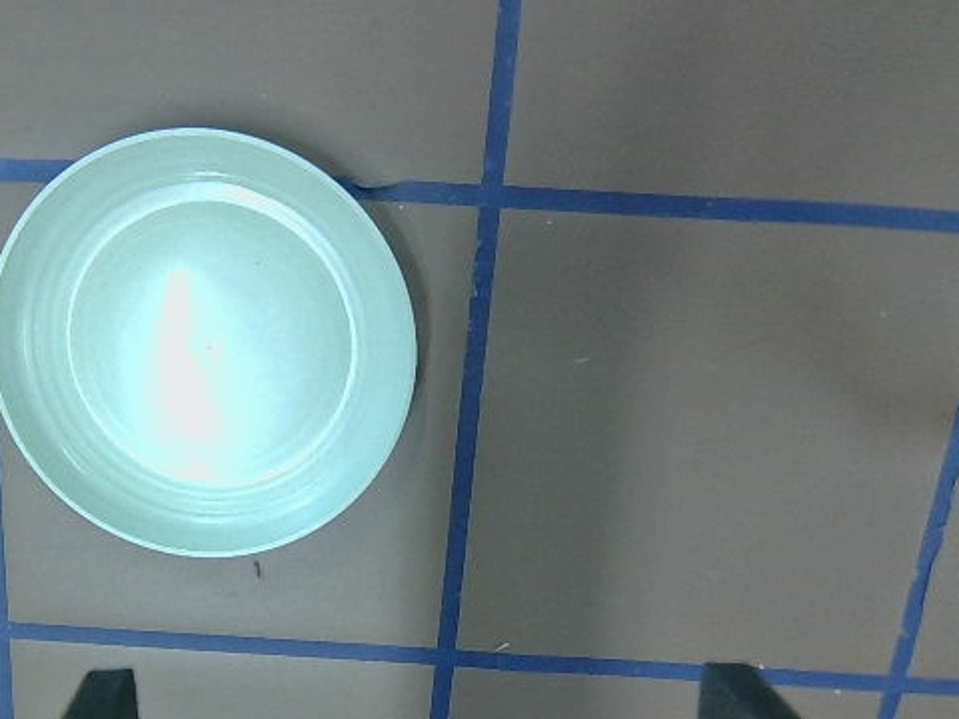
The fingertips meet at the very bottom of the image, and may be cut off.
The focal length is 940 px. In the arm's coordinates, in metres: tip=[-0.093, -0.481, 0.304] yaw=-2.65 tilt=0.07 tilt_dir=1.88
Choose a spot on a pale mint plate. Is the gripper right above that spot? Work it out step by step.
Pale mint plate: pixel (202, 346)
Where the gripper would land: (394, 376)
Gap right in the picture ~ -0.090 m
Gap up in the picture ~ 0.013 m
Picture right, in the arm's axes = (cos(yaw), sin(yaw)) = (cos(-2.65), sin(-2.65)) = (-0.882, -0.472)
Picture up, in the arm's axes = (-sin(yaw), cos(yaw)) = (0.472, -0.882)
Move = gap right * picture right + gap up * picture up = -0.090 * (-0.882, -0.472) + 0.013 * (0.472, -0.882) = (0.086, 0.031) m
Goal = tip + move = (-0.093, -0.481) + (0.086, 0.031) = (-0.007, -0.450) m
Distance to move = sqrt(0.086**2 + 0.031**2) = 0.091 m
Lined up (within 0.02 m)? 0.091 >= 0.02, so no
